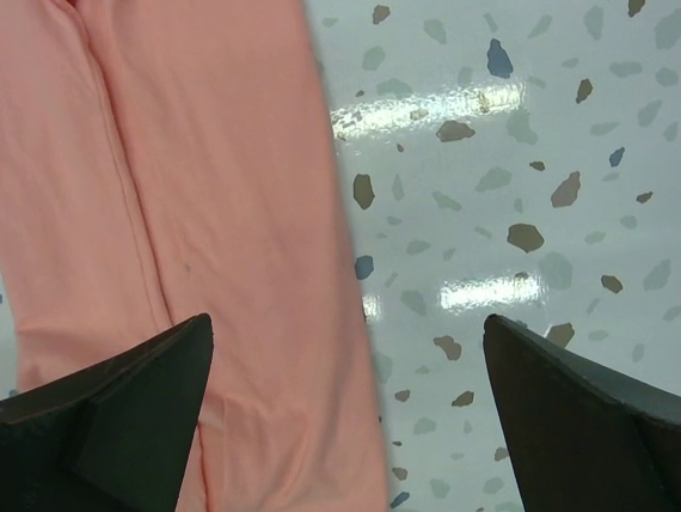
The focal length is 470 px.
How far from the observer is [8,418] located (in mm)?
69

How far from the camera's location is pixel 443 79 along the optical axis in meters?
0.26

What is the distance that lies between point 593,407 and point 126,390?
0.09 m

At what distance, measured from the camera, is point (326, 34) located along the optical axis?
0.27 metres

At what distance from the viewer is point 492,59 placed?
0.847 feet

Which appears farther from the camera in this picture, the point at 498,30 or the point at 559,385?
the point at 498,30

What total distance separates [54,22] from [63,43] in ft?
0.04

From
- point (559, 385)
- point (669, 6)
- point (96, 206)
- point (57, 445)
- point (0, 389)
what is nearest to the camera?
point (57, 445)

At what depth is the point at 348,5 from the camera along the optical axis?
26.3 cm

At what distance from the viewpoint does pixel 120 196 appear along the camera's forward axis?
29.7 cm

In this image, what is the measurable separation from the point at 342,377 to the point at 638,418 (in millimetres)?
241

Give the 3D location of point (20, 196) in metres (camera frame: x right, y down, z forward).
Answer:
(-0.206, -0.038, 0.305)

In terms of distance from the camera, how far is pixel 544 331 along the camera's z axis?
0.28m

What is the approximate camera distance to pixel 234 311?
0.30 metres

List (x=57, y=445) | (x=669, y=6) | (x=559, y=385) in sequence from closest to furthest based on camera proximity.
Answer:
1. (x=57, y=445)
2. (x=559, y=385)
3. (x=669, y=6)

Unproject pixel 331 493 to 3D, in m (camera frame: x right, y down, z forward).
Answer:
(-0.006, 0.161, 0.313)

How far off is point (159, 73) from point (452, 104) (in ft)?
0.56

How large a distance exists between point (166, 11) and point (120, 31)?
0.102 feet

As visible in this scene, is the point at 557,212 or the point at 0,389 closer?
the point at 557,212

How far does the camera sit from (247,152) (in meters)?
0.28

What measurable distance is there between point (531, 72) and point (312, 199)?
0.462 feet

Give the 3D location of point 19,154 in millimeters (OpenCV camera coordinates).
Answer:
(-203, -64, 301)

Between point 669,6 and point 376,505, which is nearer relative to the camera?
point 669,6
